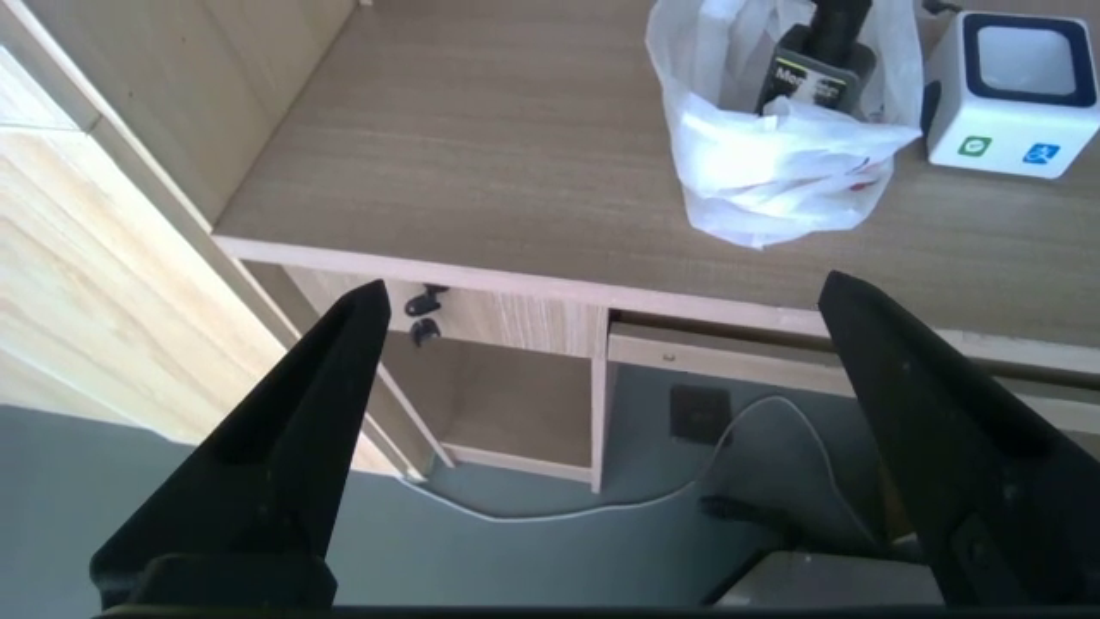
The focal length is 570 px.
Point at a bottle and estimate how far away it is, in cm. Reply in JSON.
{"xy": [822, 66], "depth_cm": 34.6}
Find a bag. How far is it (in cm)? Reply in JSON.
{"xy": [784, 171], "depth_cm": 35.2}
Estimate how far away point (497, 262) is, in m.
0.395
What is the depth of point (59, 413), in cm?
101.1
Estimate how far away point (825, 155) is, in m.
0.348
